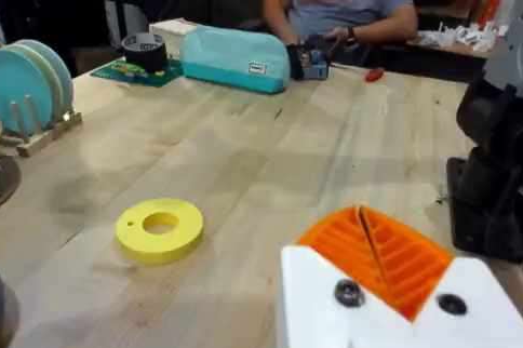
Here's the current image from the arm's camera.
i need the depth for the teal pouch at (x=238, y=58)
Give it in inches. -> Approximately 30.0 in.
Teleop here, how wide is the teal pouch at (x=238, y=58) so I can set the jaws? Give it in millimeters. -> Approximately 101 mm.
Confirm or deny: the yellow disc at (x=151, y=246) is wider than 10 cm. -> No.
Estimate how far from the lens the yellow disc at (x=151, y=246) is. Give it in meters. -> Approximately 0.384 m.
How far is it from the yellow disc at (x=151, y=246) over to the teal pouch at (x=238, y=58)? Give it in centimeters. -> Approximately 49.7 cm.
